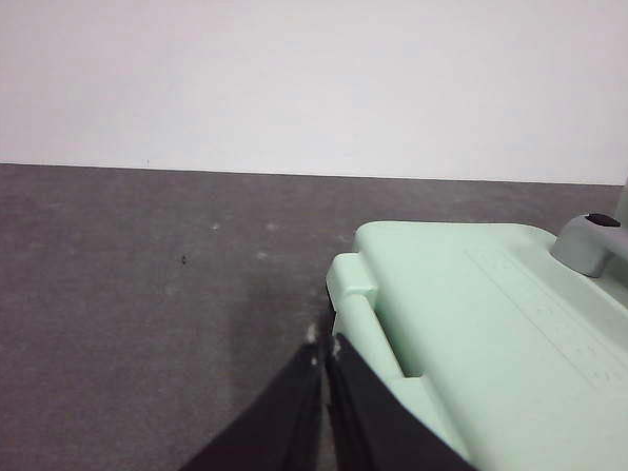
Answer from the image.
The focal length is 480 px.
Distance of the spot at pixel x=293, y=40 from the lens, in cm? 64.7 centimetres
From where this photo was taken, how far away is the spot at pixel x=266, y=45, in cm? 64.4 centimetres
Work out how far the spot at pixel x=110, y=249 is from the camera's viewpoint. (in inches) 18.5 inches
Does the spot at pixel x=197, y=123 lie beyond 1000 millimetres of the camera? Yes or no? no
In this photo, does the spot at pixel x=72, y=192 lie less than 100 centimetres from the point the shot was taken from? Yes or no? yes
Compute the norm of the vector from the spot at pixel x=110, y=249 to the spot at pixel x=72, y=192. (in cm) 17.2 centimetres
